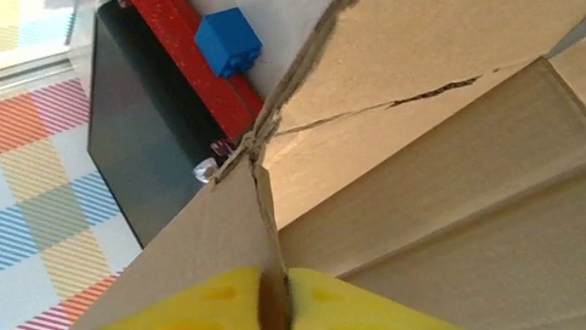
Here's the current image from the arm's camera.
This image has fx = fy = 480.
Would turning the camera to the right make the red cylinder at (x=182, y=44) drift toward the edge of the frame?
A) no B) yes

B

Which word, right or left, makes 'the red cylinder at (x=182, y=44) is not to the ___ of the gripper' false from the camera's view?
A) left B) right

A

